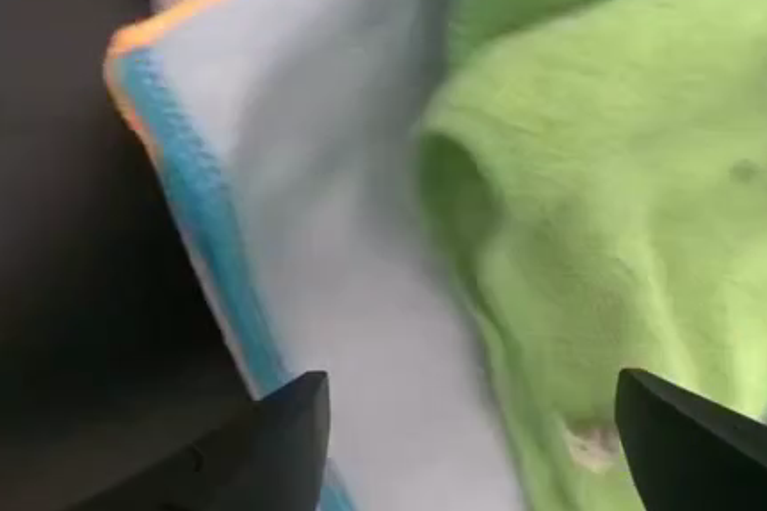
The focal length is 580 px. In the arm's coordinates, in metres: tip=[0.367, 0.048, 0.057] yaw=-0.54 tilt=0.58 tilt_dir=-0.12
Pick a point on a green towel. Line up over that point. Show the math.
Green towel: at (675, 237)
Going straight down, the gripper lands at: (344, 342)
Error right in the image ≈ 0.116 m
Error up in the image ≈ 0.029 m
Image right, in the arm's axes = (cos(yaw), sin(yaw)) = (cos(-0.54), sin(-0.54)) = (0.858, -0.514)
Image up, in the arm's axes = (-sin(yaw), cos(yaw)) = (0.514, 0.858)
Move = error right × image right + error up × image up = 0.116 × (0.858, -0.514) + 0.029 × (0.514, 0.858) = (0.114, -0.035) m
Target = tip + move = (0.367, 0.048) + (0.114, -0.035) = (0.481, 0.013) m
Length of the move = √(0.114² + (-0.035)²) = 0.119 m
Lined up before moving (within 0.02 m)? 0.119 ≥ 0.02, so no
